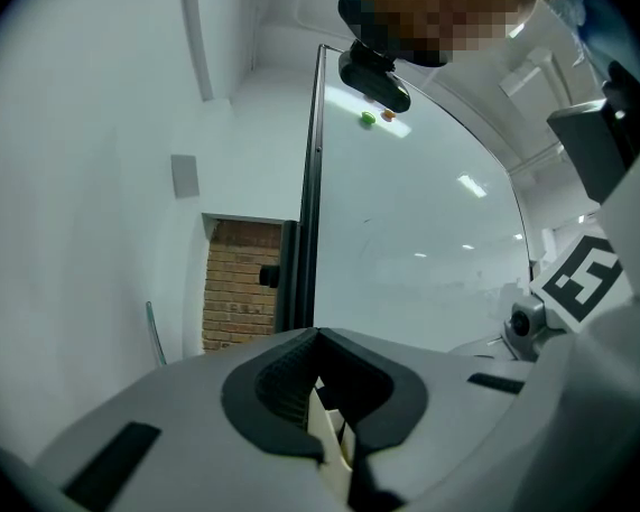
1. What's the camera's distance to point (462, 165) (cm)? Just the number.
34.1
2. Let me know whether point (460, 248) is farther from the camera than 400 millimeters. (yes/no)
No.
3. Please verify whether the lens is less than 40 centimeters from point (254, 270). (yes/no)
No.
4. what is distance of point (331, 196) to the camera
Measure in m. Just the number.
0.198
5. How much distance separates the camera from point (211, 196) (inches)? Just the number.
32.1
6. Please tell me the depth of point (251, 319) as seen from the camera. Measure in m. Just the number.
0.911
